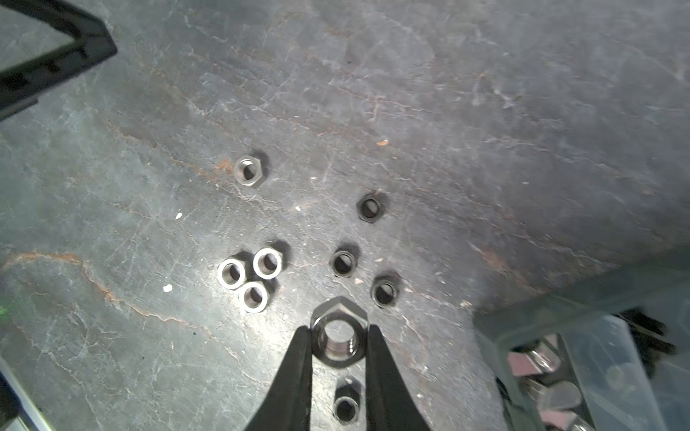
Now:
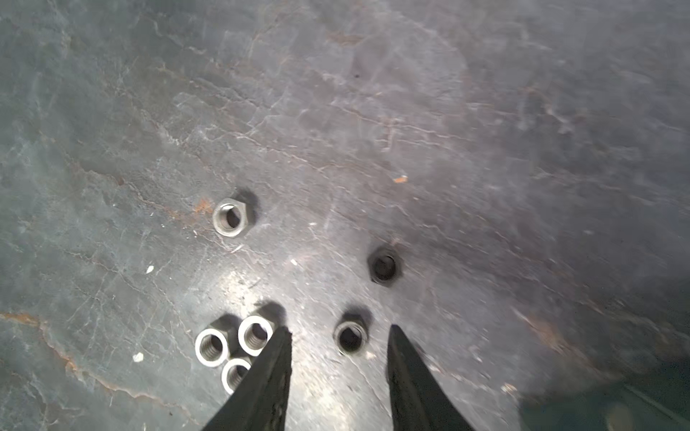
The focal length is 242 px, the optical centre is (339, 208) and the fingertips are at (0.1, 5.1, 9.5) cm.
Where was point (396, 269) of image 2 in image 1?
[379, 213]
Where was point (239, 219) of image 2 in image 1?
[254, 173]
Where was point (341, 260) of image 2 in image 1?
[336, 206]
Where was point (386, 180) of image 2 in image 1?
[372, 144]
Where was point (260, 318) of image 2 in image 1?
[271, 249]
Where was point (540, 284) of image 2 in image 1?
[489, 223]
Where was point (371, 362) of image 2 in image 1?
[359, 286]
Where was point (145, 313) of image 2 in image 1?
[174, 251]
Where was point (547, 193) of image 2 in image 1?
[495, 153]
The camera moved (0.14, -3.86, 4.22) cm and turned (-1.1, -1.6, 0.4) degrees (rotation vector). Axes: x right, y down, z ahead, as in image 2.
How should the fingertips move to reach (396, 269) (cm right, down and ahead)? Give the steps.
Same point in image 1: (379, 213)
Lens distortion: small
With the camera's turn undone = (379, 213) rotated by (1.1, 1.6, -0.4) degrees = (386, 208)
Shift in y = 208 - 269 = -61 px
Pixels from centre = 208 - 208 = 0 px
Depth = (focal length × move down - pixels from centre × move ahead) / shift = (242 × (-3.86) - 0 × 4.22) / (-61) = (-934.12 - 0) / (-61) = -934.12 / (-61) = 15.3 cm
Right of the camera ≈ 3.6 cm
Down from the camera ≈ 3.6 cm
Offset = (right, down, depth) - fingertips = (3.6, 3.6, 15.3) - (0.1, 5.1, 9.5) = (3.5, -1.5, 5.8) cm
Between the fingers? no
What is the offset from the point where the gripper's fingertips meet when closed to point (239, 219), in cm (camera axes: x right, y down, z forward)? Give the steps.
Same point in image 1: (254, 173)
Lens distortion: small, but non-square pixels can throw off triangulation
Depth ≈ 17.2 cm
Right of the camera = (x - centre x) × depth / focal length = (239 - 339) × 17.2 / 242 = -7.1 cm
Down from the camera = (y - centre y) × depth / focal length = (219 - 208) × 17.2 / 242 = 0.8 cm
Offset = (right, down, depth) - fingertips = (-7.1, 0.8, 17.2) - (0.1, 5.1, 9.5) = (-7.2, -4.3, 7.7) cm
Between the fingers? no
